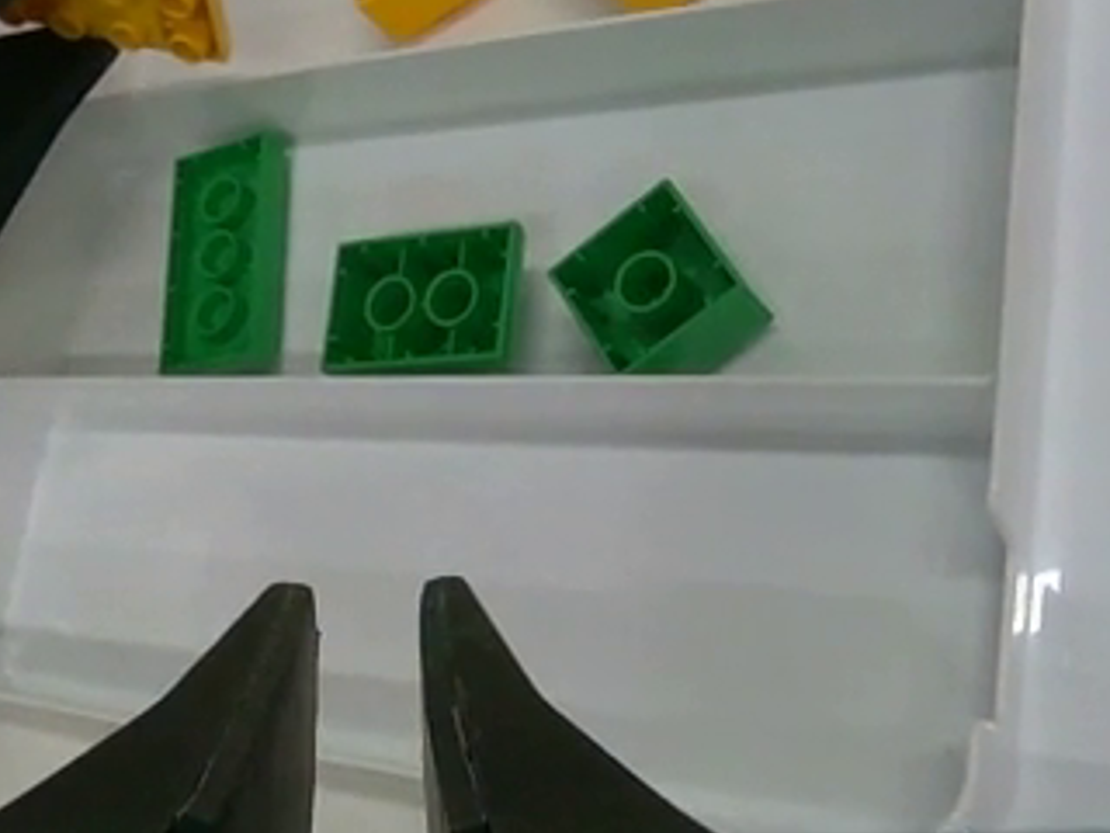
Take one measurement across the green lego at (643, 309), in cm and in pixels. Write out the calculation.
True size ≈ 3.1 cm
Edge pixels: (598, 344), (720, 253)
Apparent size = √((720 − 598)² + (344 − 253)²) = 152 px
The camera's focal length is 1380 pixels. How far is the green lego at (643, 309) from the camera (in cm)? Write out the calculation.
Distance from the camera = focal length × true size / apparent size = 1380 × 3.1 / 152 = 28.1 cm
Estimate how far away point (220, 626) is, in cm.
33.7
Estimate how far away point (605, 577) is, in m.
0.287
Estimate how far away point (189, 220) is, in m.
0.368
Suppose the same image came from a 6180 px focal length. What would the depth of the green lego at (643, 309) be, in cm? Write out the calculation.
Distance from the camera = focal length × true size / apparent size = 6180 × 3.1 / 152 = 126.0 cm
